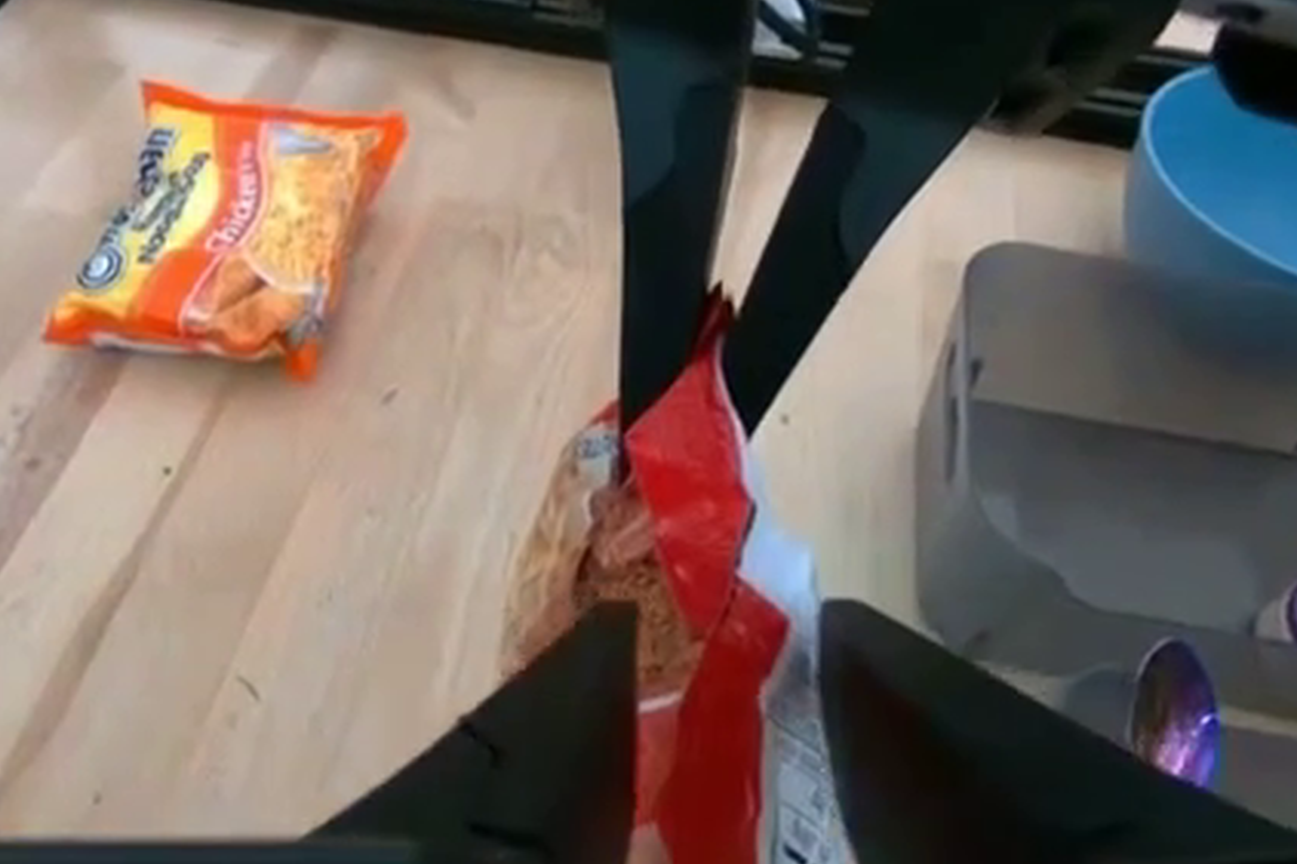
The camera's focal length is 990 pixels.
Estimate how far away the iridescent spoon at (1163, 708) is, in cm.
29.2
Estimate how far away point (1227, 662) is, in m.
0.319
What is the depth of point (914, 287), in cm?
46.3
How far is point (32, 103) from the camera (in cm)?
49.9
